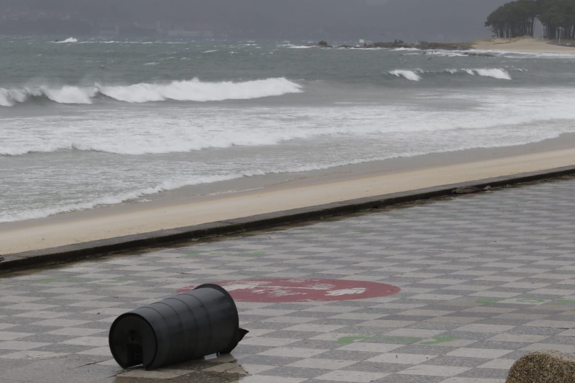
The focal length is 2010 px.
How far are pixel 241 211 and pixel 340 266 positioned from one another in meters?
9.32

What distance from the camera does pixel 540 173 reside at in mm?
31790

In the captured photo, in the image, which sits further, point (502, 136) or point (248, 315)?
point (502, 136)

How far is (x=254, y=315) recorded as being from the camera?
44.1ft

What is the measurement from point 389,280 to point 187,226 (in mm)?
5696

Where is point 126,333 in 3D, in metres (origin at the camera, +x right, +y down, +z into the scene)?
(-0.86, 0.76, 10.80)

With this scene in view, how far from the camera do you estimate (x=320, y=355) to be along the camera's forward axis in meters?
11.3

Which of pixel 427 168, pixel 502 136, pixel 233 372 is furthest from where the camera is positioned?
pixel 502 136

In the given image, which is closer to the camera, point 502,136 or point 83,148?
point 83,148

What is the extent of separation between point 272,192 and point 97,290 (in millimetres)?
16214

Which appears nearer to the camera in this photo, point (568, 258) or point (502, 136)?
point (568, 258)

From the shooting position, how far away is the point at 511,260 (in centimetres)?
1744

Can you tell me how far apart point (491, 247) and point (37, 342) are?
7699mm

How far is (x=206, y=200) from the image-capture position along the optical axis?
1186 inches

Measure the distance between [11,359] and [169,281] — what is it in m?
4.84

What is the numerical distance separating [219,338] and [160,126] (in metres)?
47.9

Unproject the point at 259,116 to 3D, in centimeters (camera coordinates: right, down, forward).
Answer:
(-95, -253, 6819)

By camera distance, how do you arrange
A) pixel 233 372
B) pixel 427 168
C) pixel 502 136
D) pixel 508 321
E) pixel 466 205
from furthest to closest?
pixel 502 136
pixel 427 168
pixel 466 205
pixel 508 321
pixel 233 372

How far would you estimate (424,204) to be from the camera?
25.8 m

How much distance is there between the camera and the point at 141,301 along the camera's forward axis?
14398 mm

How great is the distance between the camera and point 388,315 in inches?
526

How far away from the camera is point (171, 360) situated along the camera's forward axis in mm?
10816

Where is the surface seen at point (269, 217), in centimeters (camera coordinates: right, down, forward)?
(-20, 29, 2220)
